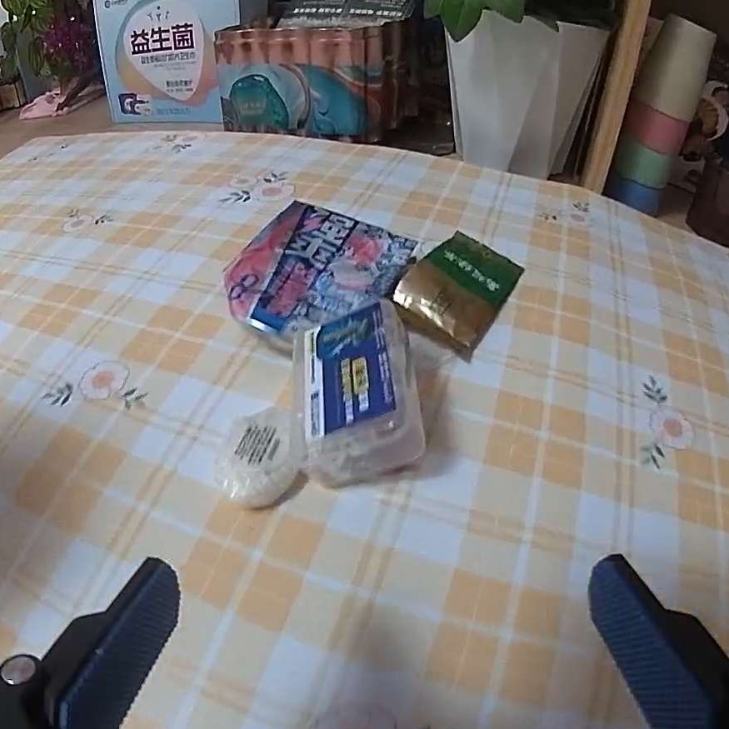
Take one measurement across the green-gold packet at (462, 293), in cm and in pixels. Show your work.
Real size ≈ 5.9 cm
Edges: (414, 262), (497, 316)
Size in the image = √((497 - 414)² + (316 - 262)²) = 99 px
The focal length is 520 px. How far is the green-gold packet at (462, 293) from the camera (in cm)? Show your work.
Distance = focal length × real size / size in the image = 520 × 5.9 / 99 = 31.0 cm
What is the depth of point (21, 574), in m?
0.18
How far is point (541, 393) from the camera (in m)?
0.27
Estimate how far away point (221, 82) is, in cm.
49.0
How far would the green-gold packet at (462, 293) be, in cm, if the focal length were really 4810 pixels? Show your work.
Distance = focal length × real size / size in the image = 4810 × 5.9 / 99 = 286.7 cm
